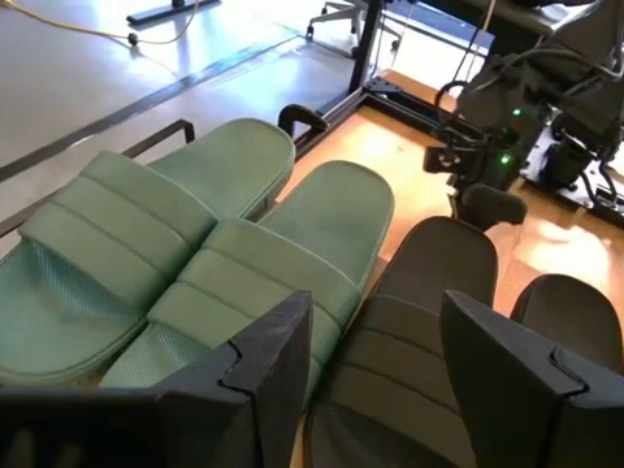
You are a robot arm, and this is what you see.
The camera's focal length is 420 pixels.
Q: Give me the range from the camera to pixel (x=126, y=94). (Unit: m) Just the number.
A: 2.085
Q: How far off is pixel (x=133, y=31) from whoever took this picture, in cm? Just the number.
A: 248.1
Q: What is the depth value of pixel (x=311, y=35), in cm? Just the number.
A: 284.5
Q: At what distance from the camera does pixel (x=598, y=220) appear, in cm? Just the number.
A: 65.0
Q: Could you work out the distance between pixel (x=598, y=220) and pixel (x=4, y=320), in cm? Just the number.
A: 75.7
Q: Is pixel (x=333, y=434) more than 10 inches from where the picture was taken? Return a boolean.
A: False
